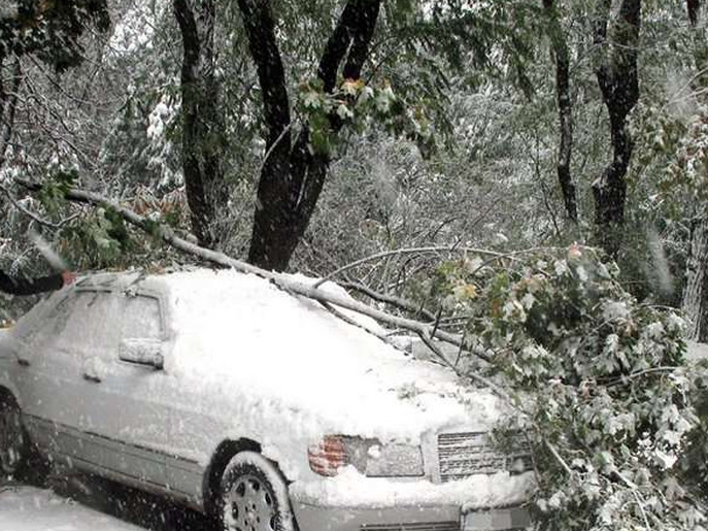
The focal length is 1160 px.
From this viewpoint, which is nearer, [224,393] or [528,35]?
[224,393]

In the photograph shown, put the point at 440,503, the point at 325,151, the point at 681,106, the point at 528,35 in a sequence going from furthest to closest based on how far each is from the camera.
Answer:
1. the point at 681,106
2. the point at 528,35
3. the point at 325,151
4. the point at 440,503

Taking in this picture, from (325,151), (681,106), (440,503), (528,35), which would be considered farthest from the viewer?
(681,106)

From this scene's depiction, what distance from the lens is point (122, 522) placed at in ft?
23.4

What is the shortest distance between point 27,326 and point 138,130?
25.3 m

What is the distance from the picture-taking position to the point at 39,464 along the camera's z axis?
27.0 feet

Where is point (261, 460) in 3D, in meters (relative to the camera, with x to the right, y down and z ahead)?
(-0.49, 1.02, 6.07)

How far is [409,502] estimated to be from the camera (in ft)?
18.9

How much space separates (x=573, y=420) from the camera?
623cm

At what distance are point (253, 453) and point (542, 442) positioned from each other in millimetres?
1534

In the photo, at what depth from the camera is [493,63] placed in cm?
1359

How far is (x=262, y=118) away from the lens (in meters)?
13.1

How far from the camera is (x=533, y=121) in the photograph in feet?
65.6

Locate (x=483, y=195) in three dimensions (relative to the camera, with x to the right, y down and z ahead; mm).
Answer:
(2765, -1492, 24626)

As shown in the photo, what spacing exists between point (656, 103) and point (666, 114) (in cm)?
35

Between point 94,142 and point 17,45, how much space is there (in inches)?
373

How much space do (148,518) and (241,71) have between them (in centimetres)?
729

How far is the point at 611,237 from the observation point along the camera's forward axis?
54.9 ft

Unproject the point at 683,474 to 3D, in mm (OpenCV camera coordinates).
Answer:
(1807, 1146, 6339)

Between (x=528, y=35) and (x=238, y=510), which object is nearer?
(x=238, y=510)

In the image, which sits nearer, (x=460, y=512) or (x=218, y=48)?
(x=460, y=512)

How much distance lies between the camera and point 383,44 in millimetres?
13130

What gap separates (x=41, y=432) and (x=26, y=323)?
99 centimetres
